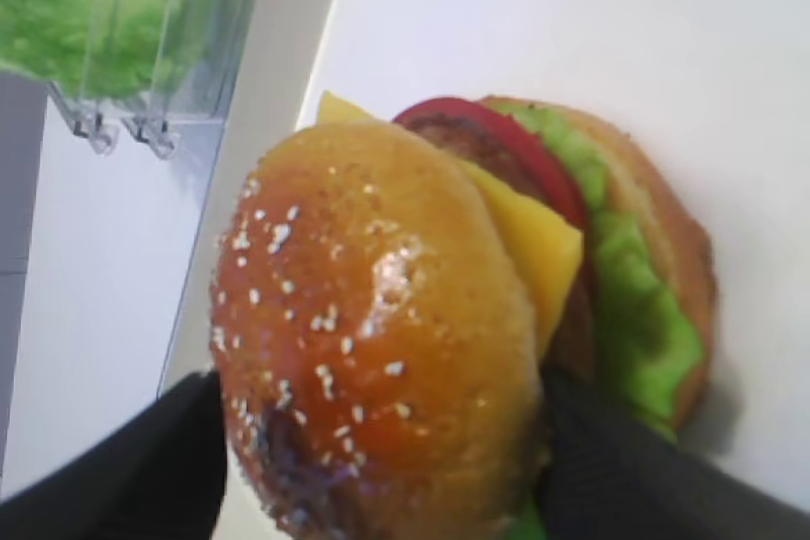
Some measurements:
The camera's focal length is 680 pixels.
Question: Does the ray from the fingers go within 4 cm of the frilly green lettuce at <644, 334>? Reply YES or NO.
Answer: NO

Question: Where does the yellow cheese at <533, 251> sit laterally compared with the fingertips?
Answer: right: 2.5 cm

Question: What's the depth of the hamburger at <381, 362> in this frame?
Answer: approx. 9.1 cm

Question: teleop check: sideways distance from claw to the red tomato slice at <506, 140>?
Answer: right: 2.5 cm

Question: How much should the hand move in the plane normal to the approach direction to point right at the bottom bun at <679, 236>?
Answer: right: 6.1 cm, up: 3.0 cm

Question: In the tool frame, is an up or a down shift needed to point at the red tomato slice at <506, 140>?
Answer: up

